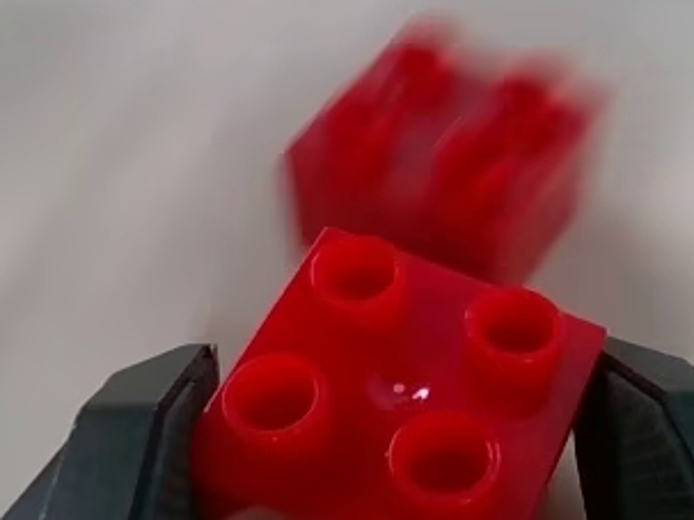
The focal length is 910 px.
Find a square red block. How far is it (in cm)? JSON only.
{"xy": [381, 443], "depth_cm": 8.1}
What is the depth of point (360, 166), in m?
0.114
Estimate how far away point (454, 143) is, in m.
0.113
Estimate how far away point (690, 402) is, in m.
0.077
